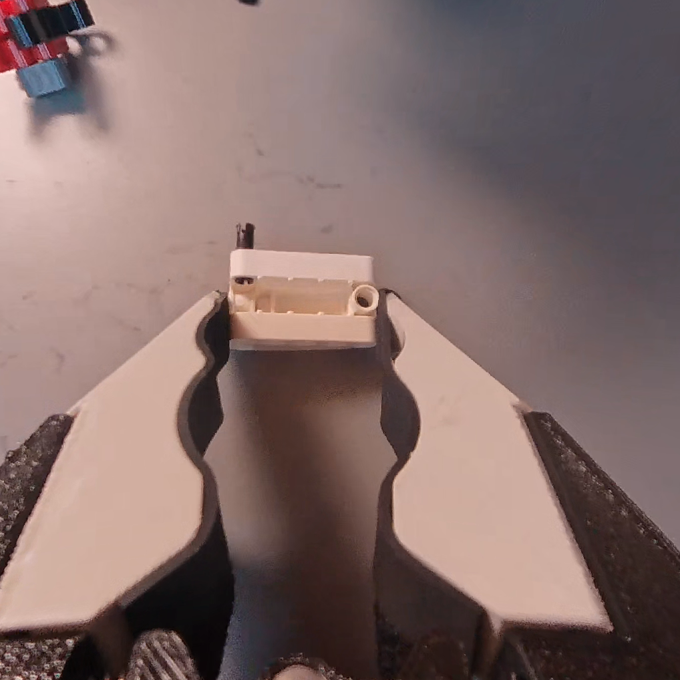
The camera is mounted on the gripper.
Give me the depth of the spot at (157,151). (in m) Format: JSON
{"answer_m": 0.166}
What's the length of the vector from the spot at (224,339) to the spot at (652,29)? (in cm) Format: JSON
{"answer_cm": 17.4}
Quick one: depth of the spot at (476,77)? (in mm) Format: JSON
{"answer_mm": 178}
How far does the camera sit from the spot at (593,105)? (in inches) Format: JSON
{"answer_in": 7.0}
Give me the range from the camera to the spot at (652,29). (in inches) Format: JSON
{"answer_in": 7.3}
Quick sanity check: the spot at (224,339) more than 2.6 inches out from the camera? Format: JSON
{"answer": true}
